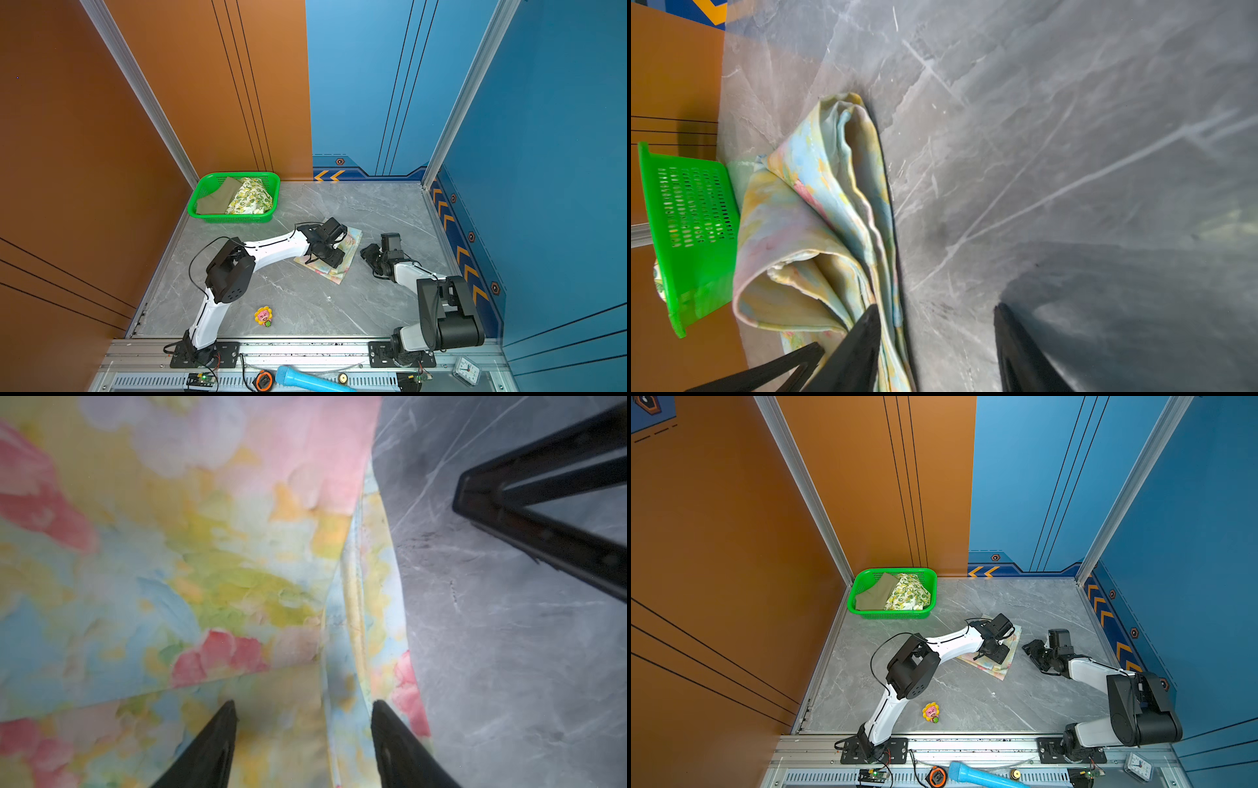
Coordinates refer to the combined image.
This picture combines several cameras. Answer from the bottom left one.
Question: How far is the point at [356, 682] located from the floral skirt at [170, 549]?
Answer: Approximately 10.7 cm.

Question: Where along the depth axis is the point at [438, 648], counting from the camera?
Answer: It's roughly 13.2 cm from the lens.

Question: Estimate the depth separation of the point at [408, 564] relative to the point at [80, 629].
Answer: Around 3.4 cm deeper.

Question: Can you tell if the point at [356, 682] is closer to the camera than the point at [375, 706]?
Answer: No.

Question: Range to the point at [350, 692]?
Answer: Its depth is about 11.4 cm.

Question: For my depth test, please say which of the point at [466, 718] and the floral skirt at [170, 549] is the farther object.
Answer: Looks like the point at [466, 718].

